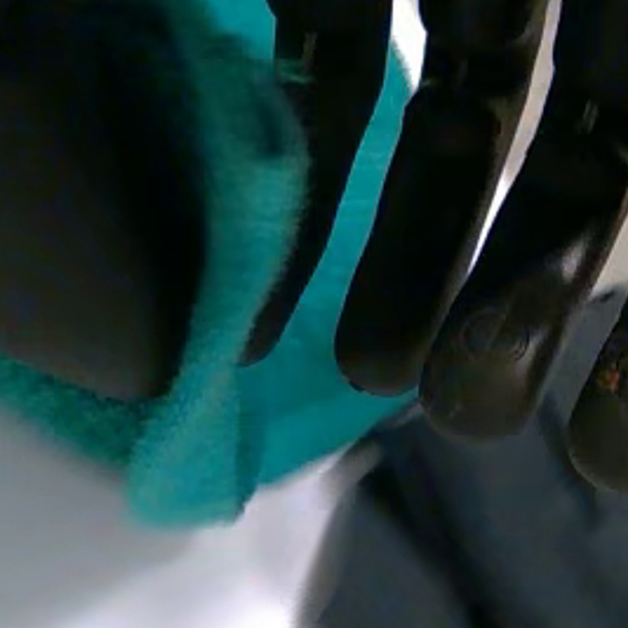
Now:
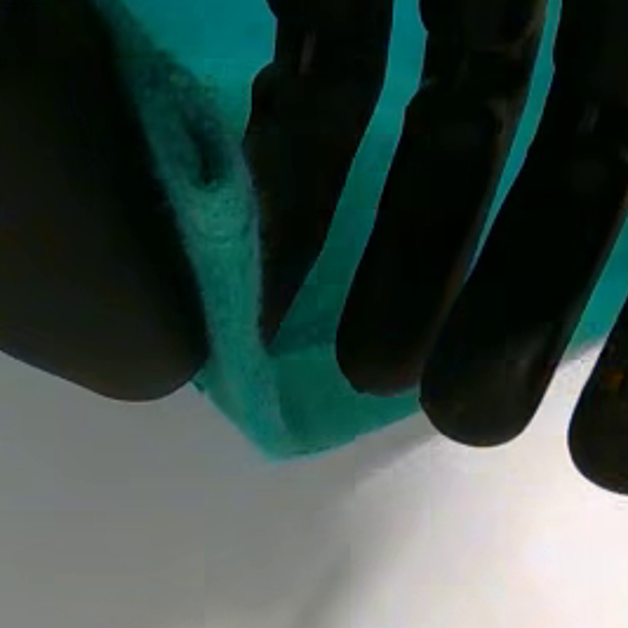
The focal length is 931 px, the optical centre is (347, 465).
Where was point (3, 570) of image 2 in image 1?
out of view
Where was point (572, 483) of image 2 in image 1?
out of view
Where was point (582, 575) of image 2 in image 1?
out of view
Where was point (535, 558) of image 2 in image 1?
out of view
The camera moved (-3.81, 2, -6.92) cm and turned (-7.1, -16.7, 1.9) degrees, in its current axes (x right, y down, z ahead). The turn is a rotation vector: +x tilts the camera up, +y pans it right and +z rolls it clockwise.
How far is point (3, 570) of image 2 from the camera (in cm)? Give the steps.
Match in image 1: out of view, so can't triangulate
Depth by eye ≈ 17.1 cm
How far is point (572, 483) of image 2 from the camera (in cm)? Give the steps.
Match in image 1: out of view, so can't triangulate
Depth by eye ≈ 28.3 cm
